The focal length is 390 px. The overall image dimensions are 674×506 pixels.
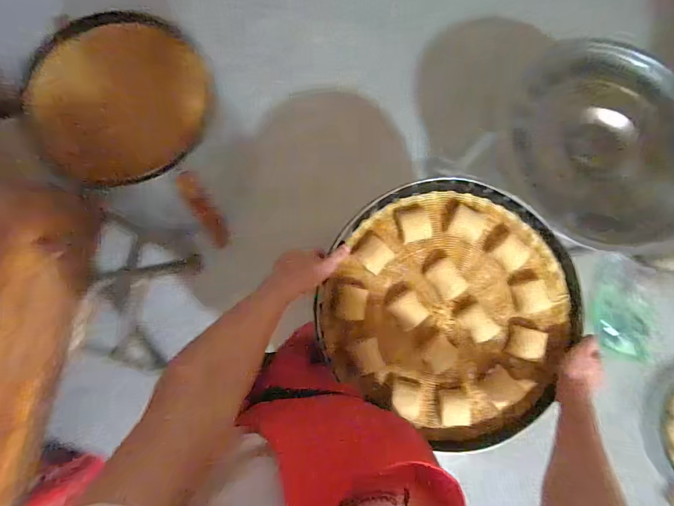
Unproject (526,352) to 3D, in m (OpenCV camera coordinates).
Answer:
(0.324, 0.170, 0.651)

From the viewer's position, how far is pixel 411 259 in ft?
2.241

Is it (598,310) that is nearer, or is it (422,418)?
(422,418)

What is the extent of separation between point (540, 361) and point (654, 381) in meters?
1.012

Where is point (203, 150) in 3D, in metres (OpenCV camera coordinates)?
(-0.509, -0.390, 1.507)

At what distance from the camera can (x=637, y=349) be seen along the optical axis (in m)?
1.312

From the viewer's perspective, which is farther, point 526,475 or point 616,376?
point 616,376

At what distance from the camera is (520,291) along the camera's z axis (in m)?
0.680

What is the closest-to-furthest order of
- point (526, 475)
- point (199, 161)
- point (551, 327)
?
point (526, 475)
point (551, 327)
point (199, 161)

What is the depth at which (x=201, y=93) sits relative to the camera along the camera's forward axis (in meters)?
1.068

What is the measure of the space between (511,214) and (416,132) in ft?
3.467

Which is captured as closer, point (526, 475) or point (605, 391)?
point (526, 475)

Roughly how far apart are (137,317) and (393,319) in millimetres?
862

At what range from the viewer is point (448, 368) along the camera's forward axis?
0.676 metres

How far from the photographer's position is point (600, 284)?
4.575 ft

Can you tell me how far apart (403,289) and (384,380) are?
0.161 meters

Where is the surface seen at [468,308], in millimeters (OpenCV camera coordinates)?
(235, 99, 683)

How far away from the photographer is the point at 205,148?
1.509m

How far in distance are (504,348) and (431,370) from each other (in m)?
0.133

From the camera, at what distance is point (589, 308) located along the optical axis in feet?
4.684

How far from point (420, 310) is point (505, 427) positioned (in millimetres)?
244

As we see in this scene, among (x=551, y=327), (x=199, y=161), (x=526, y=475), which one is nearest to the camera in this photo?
(x=526, y=475)

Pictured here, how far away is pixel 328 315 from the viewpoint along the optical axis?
2.209 feet
